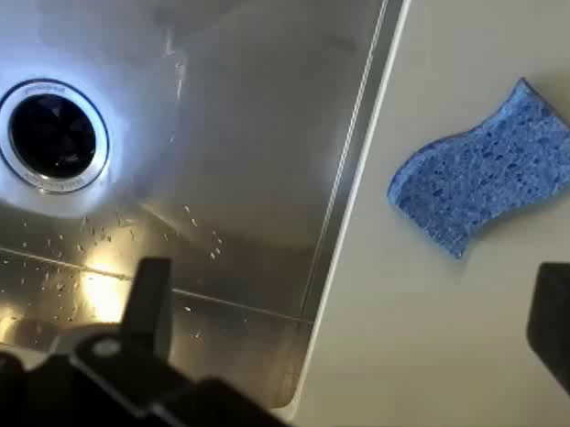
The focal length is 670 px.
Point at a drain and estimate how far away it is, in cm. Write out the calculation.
Position in the image: (49, 125)
Endpoints: (51, 81), (51, 191)
Size in pixels = 191 - 81 = 110 px
True size ≈ 11.5 cm
Depth = focal length * true size / size in pixels = 670 * 11.5 / 110 = 70.0 cm
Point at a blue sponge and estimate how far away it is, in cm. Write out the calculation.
Position in the image: (494, 169)
Endpoints: (416, 223), (562, 121)
Size in pixels = sqrt((562 - 416)^2 + (223 - 121)^2) = 178 px
True size ≈ 10.6 cm
Depth = focal length * true size / size in pixels = 670 * 10.6 / 178 = 39.9 cm
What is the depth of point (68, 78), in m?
0.635
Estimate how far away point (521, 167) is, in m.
0.421
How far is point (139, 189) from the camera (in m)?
0.673
